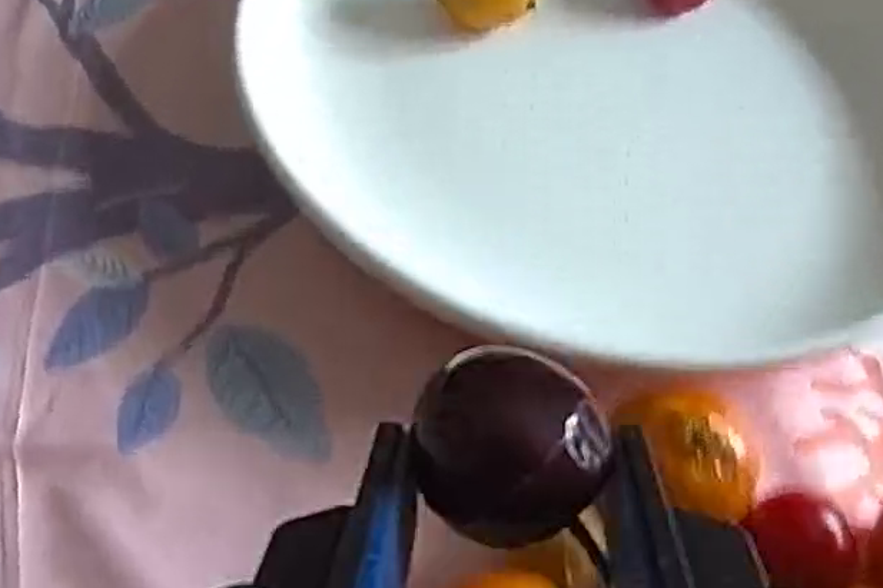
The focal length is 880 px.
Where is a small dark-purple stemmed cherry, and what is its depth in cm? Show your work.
Pixel: (514, 447)
Opposite edges: (438, 514), (574, 378)
Span in pixels = sqrt((574 - 438)^2 + (514 - 378)^2) = 192 px
True span: about 2.5 cm
Distance from the camera = focal length * true span / span in pixels = 880 * 2.5 / 192 = 11.5 cm
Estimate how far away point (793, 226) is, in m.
0.275
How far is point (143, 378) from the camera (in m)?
0.218
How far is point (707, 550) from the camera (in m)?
0.090
